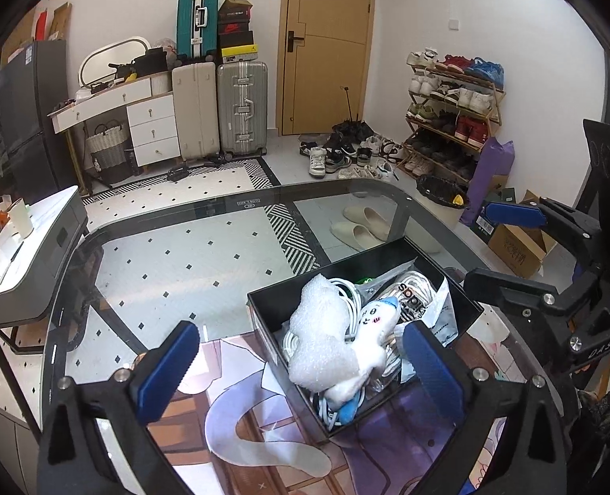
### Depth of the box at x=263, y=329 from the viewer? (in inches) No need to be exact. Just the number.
6

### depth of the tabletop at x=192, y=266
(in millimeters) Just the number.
857

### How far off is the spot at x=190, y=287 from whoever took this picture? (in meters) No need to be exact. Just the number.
0.78

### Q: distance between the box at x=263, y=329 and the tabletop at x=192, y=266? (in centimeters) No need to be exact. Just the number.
81

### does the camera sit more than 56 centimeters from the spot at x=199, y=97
yes

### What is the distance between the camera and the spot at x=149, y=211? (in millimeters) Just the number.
376

